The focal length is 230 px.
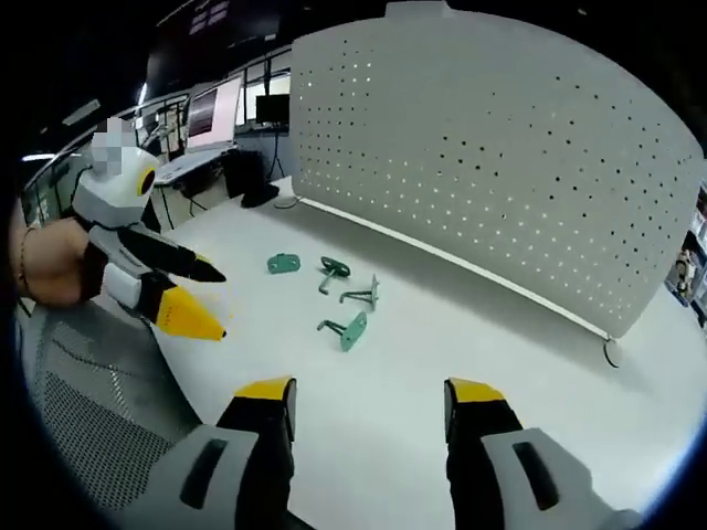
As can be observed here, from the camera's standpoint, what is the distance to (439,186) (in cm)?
29.9

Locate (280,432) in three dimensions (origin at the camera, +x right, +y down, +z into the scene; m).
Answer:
(-0.031, 0.056, 0.063)

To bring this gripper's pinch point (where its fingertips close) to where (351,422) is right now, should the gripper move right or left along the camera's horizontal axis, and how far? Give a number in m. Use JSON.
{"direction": "left", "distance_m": 0.024}

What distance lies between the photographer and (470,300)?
11.12 inches

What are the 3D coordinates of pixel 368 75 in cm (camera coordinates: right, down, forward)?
(0.1, -29.0, 25.6)

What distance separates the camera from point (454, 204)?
0.299 m

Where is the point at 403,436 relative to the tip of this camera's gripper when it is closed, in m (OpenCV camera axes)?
(0.018, 0.081, 0.028)

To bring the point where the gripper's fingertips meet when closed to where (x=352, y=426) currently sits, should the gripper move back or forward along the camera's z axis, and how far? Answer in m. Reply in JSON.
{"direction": "forward", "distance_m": 0.034}

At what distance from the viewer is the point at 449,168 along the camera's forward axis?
276mm

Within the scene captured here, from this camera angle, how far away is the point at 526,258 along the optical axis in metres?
0.270

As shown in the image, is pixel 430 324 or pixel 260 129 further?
pixel 260 129

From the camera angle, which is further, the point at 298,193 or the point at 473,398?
the point at 298,193

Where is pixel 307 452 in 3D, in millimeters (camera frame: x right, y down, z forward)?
(-48, 144, 140)

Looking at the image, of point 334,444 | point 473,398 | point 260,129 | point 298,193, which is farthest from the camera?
point 260,129

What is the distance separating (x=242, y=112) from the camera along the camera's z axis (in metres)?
3.620

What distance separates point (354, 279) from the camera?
0.303m

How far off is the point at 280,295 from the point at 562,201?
0.372 metres

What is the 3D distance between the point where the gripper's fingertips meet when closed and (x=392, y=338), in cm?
10.9

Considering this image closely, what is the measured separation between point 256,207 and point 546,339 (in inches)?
23.14

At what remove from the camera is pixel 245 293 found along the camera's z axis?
270 mm

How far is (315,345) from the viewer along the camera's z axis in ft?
0.732

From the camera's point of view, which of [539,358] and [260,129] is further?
[260,129]

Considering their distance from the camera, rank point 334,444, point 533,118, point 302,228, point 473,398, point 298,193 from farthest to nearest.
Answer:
point 298,193
point 302,228
point 533,118
point 334,444
point 473,398

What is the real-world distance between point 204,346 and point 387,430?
0.206 meters

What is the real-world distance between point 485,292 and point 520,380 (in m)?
0.138

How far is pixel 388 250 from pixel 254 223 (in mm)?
262

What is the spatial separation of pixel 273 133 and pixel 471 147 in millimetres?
2489
